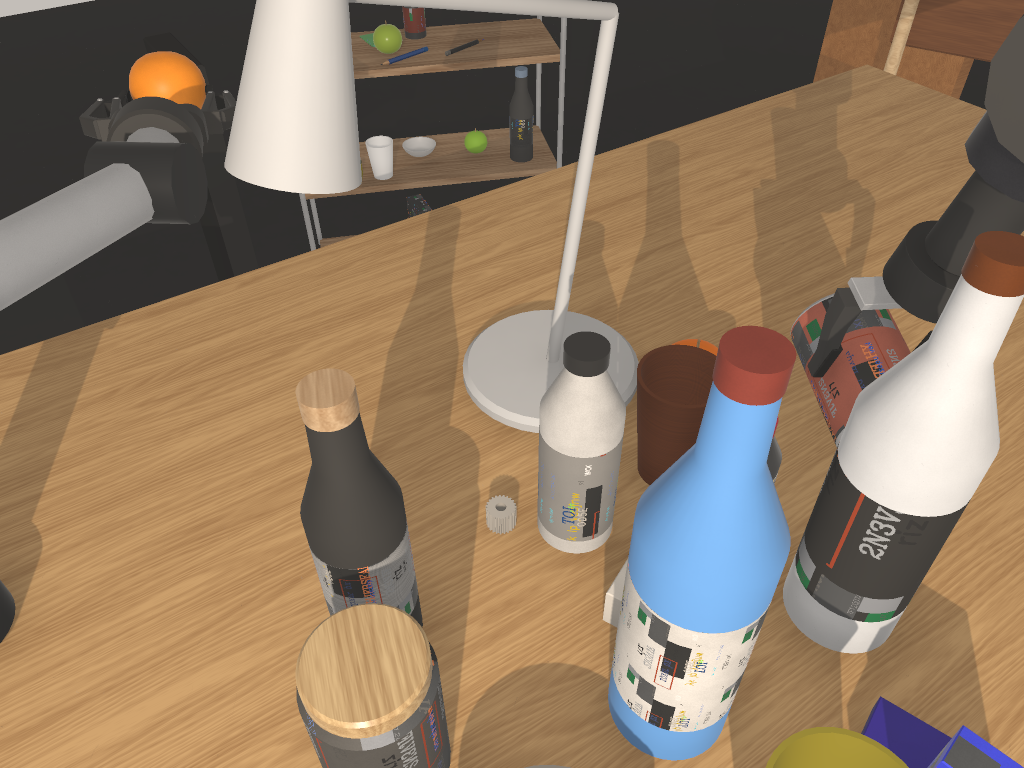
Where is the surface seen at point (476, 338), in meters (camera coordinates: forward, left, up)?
(0.774, 0.034, 0.044)

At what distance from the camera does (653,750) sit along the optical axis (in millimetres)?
491

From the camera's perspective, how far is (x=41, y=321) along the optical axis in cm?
208.7

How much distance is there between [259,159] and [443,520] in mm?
334

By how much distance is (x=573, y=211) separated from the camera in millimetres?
662

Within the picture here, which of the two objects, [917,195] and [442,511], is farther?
[917,195]

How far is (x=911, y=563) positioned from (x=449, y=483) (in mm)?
345

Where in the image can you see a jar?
(372, 691)

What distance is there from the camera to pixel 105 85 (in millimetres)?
3224

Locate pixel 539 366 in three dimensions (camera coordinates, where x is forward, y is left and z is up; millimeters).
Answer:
(741, -25, 16)

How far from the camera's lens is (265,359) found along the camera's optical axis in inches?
30.68

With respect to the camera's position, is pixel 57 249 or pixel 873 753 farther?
pixel 57 249

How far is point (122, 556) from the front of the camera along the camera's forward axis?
611 mm

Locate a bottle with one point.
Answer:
(352, 504)

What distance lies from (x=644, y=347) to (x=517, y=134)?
4.503ft

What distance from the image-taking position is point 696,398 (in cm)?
64.4

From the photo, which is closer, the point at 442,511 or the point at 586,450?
the point at 586,450

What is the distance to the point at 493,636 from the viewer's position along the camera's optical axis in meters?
0.558

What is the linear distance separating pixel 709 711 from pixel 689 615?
10.3cm
